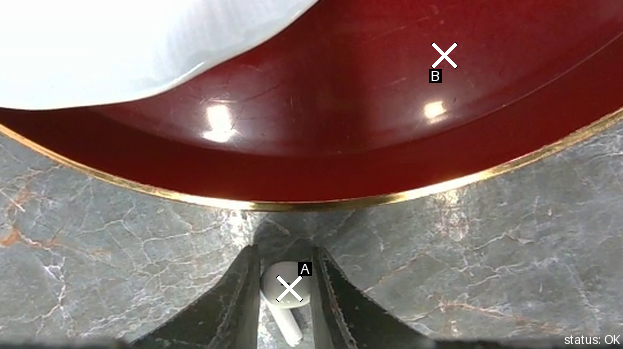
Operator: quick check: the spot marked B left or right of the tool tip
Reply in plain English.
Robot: Pretty sure it's right.
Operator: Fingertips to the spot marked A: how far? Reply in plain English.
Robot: Approximately 1.1 cm.
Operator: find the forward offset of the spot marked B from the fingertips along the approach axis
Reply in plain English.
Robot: About 3.2 cm, forward only.
